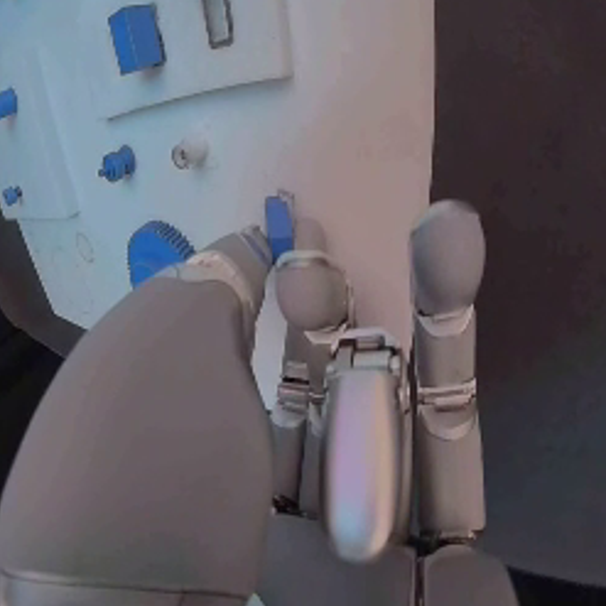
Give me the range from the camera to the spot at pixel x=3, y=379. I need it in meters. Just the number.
0.829
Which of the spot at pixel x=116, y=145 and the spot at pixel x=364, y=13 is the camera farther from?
spot at pixel x=116, y=145
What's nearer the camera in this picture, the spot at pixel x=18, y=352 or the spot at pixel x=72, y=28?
spot at pixel x=72, y=28
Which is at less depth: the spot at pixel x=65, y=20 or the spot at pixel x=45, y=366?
spot at pixel x=65, y=20
